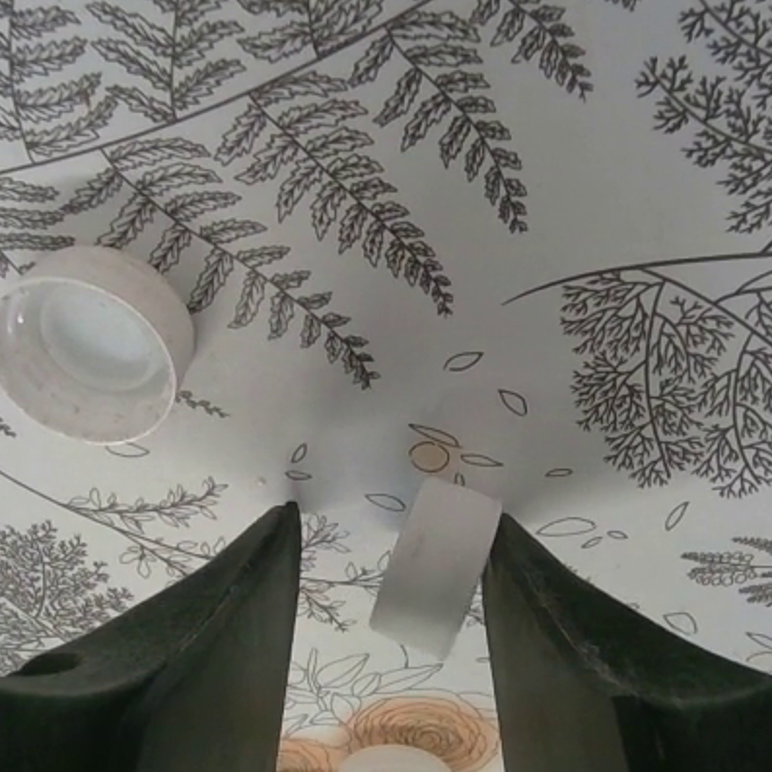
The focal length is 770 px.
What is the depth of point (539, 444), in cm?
14.0
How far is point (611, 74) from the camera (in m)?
0.104
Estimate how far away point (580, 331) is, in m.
0.126
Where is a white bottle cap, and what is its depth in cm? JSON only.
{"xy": [92, 333], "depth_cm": 12.8}
